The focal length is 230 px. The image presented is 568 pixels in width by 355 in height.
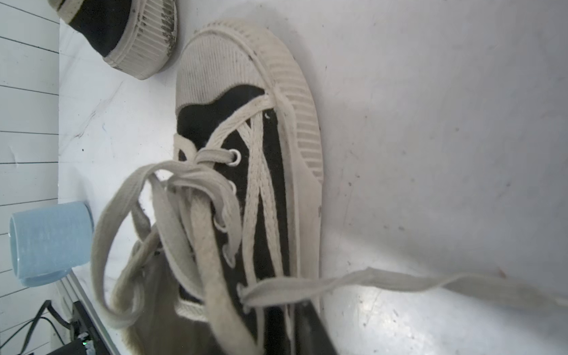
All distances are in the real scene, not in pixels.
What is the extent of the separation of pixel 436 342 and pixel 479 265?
0.130ft

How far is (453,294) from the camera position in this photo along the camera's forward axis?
0.107 meters

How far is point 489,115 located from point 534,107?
1.2 centimetres

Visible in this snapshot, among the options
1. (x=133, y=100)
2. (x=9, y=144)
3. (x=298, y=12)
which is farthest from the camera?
(x=9, y=144)

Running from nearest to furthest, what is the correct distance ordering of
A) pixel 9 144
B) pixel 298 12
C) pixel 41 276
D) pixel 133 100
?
pixel 298 12 < pixel 133 100 < pixel 41 276 < pixel 9 144

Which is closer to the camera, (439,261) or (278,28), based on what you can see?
(439,261)

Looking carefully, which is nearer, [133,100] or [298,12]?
[298,12]

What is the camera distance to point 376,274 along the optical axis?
0.122 m

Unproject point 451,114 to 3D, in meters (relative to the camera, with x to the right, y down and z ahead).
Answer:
(0.072, -0.026, 0.103)

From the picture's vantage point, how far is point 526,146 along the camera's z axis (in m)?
0.092

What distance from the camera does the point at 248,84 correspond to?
0.114 m

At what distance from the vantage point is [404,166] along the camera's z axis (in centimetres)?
11.3

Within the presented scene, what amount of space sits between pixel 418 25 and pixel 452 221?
8.4cm

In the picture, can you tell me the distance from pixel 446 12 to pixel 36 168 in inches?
27.58

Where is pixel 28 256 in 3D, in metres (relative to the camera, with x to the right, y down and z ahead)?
(-0.355, 0.102, 0.292)

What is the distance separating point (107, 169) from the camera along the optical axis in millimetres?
306

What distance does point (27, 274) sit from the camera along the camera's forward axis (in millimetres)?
300

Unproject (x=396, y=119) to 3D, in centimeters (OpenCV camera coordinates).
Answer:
(5.4, -2.7, 11.4)

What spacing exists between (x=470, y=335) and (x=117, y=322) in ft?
0.493

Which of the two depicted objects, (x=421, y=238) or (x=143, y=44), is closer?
(x=421, y=238)

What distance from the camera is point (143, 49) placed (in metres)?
0.185

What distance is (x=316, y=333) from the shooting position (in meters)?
0.070

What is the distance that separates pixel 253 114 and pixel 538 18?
0.114 metres
